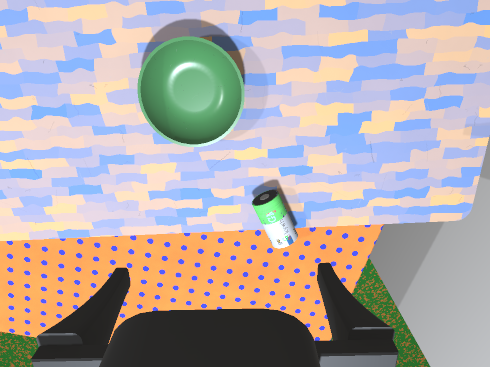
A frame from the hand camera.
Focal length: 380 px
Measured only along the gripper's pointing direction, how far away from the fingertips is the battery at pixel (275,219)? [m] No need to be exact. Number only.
0.25
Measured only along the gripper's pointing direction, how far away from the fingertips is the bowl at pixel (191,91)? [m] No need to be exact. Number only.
0.28
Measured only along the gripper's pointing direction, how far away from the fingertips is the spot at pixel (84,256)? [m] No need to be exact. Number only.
0.29
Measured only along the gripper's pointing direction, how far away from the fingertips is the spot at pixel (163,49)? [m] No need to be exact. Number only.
0.26
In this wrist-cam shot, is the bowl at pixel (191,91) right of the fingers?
No
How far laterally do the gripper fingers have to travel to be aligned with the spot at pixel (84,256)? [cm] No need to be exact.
left 19
